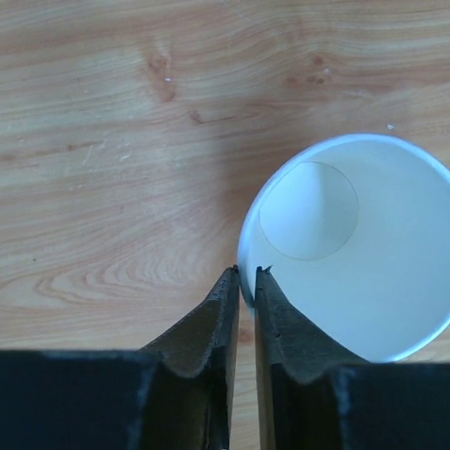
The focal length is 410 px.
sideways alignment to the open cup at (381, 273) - Right: 62 millimetres.
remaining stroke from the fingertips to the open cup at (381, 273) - 23 millimetres.
